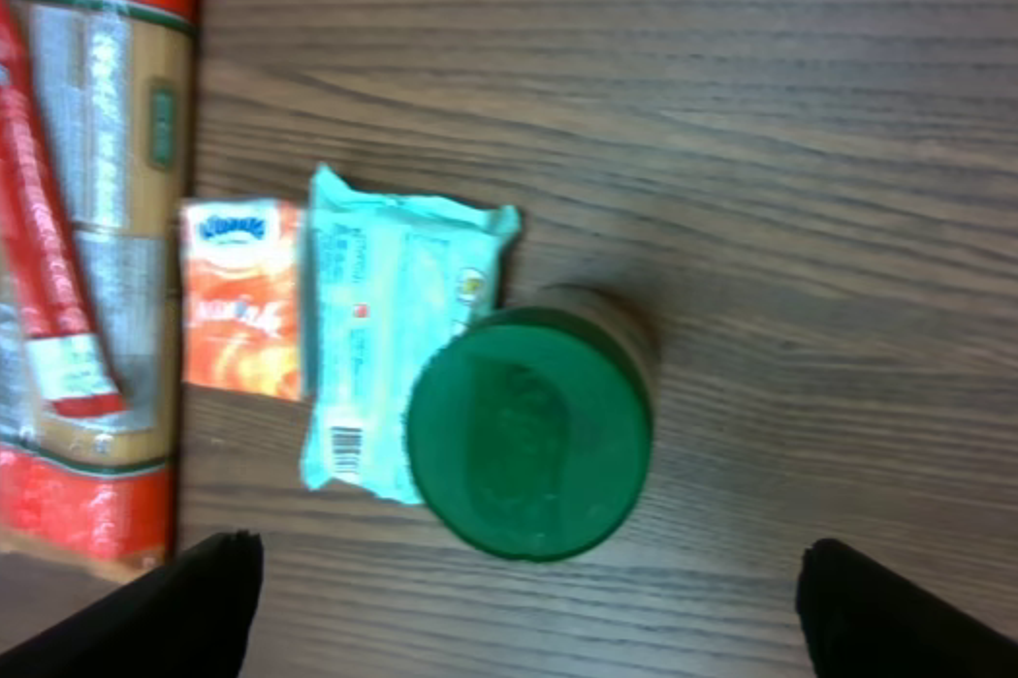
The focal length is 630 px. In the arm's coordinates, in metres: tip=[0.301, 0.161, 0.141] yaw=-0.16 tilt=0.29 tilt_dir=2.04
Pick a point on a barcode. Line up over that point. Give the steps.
Barcode: pixel (346, 436)
Spot straight below the gripper: (579, 428)
Error right in the image ≈ -0.096 m
Error up in the image ≈ -0.031 m
Image right, in the arm's axes = (cos(yaw), sin(yaw)) = (cos(-0.16), sin(-0.16)) = (0.987, -0.159)
Image up, in the arm's axes = (-sin(yaw), cos(yaw)) = (0.159, 0.987)
Move = error right * image right + error up * image up = -0.096 * (0.987, -0.159) + (-0.031) * (0.159, 0.987) = (-0.100, -0.015) m
Goal = tip + move = (0.301, 0.161) + (-0.100, -0.015) = (0.201, 0.146) m
Distance to move = sqrt((-0.100)^2 + (-0.015)^2) = 0.101 m
Lined up to begin with (within 0.02 m)? 0.101 >= 0.02, so no
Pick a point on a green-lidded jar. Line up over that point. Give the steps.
Green-lidded jar: pixel (530, 409)
Spot straight below the gripper: (579, 428)
Error right in the image ≈ -0.013 m
Error up in the image ≈ 0.004 m
Image right, in the arm's axes = (cos(yaw), sin(yaw)) = (cos(-0.16), sin(-0.16)) = (0.987, -0.159)
Image up, in the arm's axes = (-sin(yaw), cos(yaw)) = (0.159, 0.987)
Move = error right * image right + error up * image up = -0.013 * (0.987, -0.159) + 0.004 * (0.159, 0.987) = (-0.012, 0.006) m
Goal = tip + move = (0.301, 0.161) + (-0.012, 0.006) = (0.289, 0.167) m
Distance to move = sqrt((-0.012)^2 + 0.006^2) = 0.013 m
Lined up to begin with (within 0.02 m)? 0.013 < 0.02, so yes
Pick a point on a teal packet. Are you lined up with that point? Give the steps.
Teal packet: pixel (402, 254)
Spot straight below the gripper: (579, 428)
Error right in the image ≈ -0.068 m
Error up in the image ≈ 0.040 m
Image right, in the arm's axes = (cos(yaw), sin(yaw)) = (cos(-0.16), sin(-0.16)) = (0.987, -0.159)
Image up, in the arm's axes = (-sin(yaw), cos(yaw)) = (0.159, 0.987)
Move = error right * image right + error up * image up = -0.068 * (0.987, -0.159) + 0.040 * (0.159, 0.987) = (-0.061, 0.050) m
Goal = tip + move = (0.301, 0.161) + (-0.061, 0.050) = (0.240, 0.211) m
Distance to move = sqrt((-0.061)^2 + 0.050^2) = 0.079 m
Lined up (within 0.02 m)? 0.079 >= 0.02, so no
